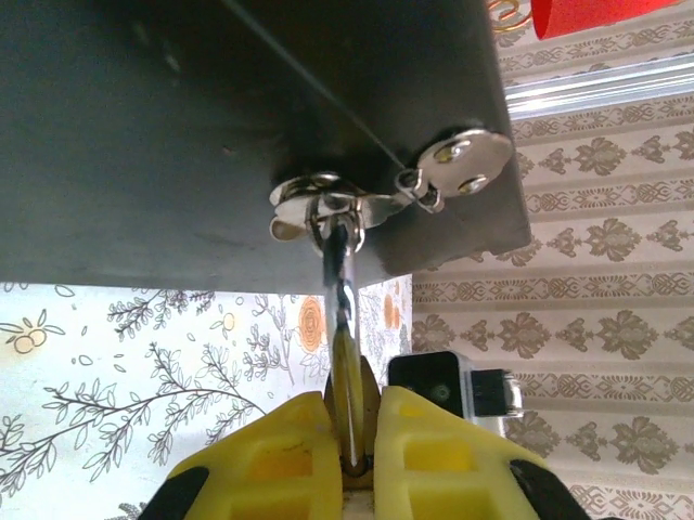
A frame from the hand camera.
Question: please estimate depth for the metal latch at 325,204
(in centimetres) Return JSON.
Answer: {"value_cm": 7.1}

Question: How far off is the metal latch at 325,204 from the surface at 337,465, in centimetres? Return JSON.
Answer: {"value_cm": 4.1}

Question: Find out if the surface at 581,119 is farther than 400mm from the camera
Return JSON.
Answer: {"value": true}

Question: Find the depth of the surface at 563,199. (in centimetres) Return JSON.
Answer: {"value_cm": 66.6}

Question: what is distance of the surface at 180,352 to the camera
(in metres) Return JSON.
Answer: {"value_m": 0.177}

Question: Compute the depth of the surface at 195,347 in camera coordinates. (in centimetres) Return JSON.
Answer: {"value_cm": 18.6}

